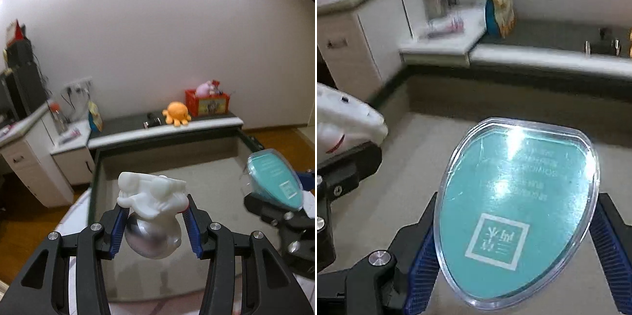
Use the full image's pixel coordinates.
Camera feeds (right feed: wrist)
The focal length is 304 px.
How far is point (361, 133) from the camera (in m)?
0.142
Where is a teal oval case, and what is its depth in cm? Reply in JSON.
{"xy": [520, 209], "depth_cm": 9.1}
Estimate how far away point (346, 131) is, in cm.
13.6
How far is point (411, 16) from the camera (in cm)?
112.2
